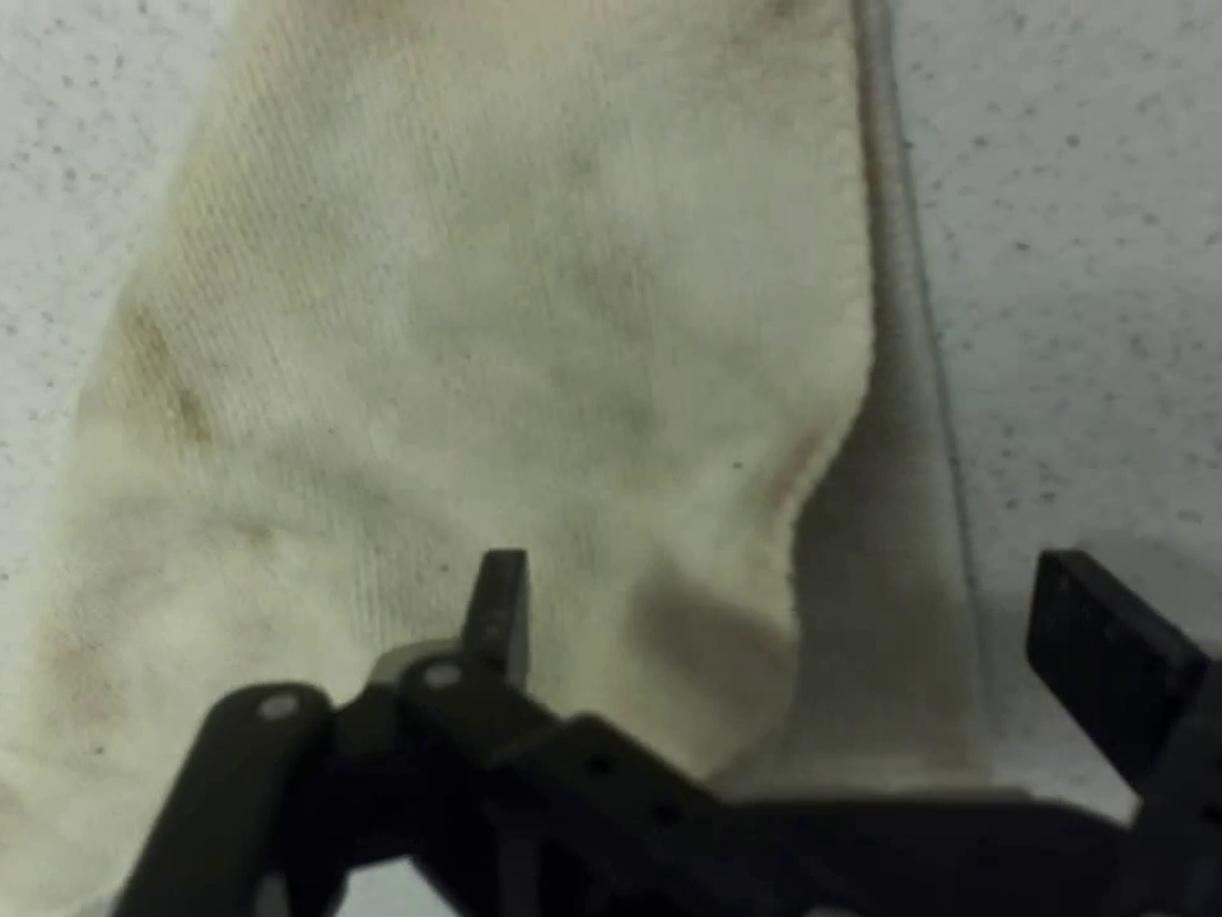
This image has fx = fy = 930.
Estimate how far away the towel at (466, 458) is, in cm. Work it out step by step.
Actual size ≈ 16.3 cm
Edge pixels: (66, 458), (831, 458)
Size in the image = 831 − 66 = 765 px
Depth = focal length × actual size ÷ size in the image = 930 × 16.3 ÷ 765 = 19.8 cm
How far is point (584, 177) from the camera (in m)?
0.169
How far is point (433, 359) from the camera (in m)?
0.187
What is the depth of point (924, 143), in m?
0.161
